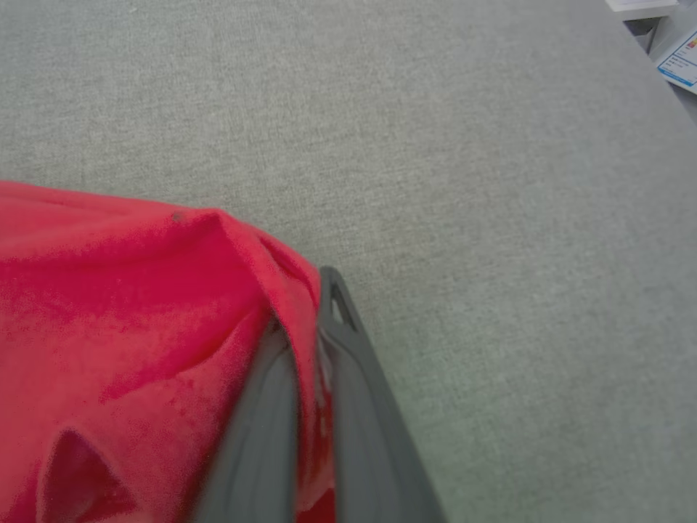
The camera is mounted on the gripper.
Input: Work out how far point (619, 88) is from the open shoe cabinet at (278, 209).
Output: not in the image
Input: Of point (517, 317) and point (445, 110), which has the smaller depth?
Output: point (517, 317)
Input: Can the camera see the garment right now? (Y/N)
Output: Y
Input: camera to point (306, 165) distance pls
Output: about 6.3 inches
